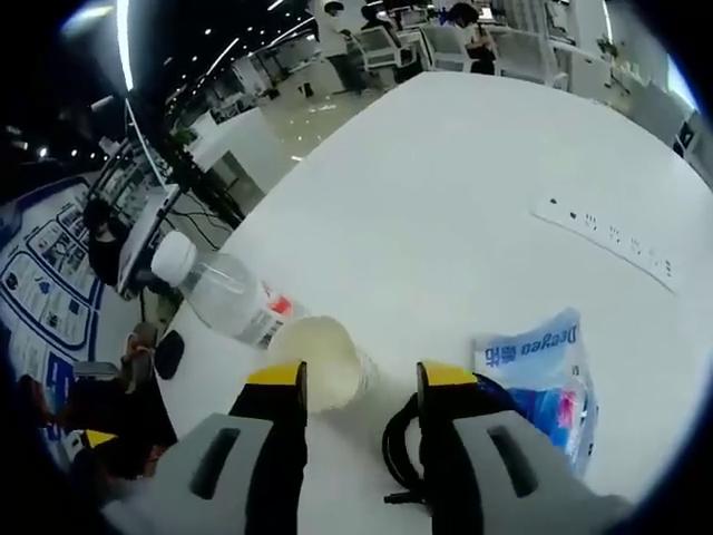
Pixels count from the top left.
Q: Does the spot at column 187, row 123 fall at a range of less than 200 centimetres from the camera? Reply YES or NO.
A: NO
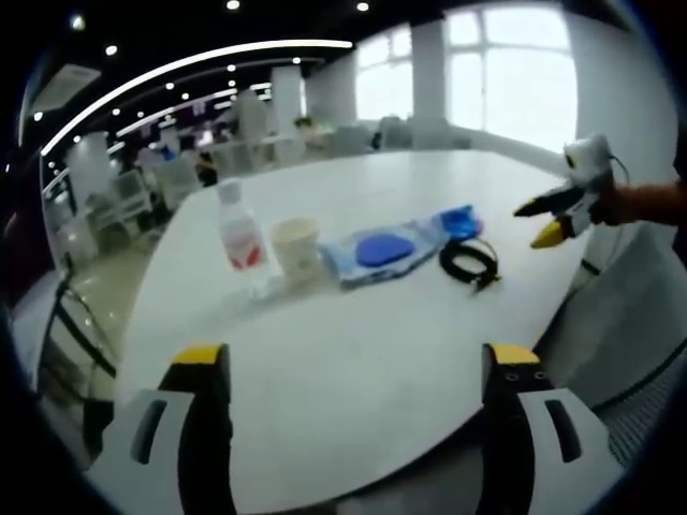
Q: Does the spot at column 360, row 409 fall at a range of less than 15 centimetres from the camera? Reply YES or NO.
A: NO
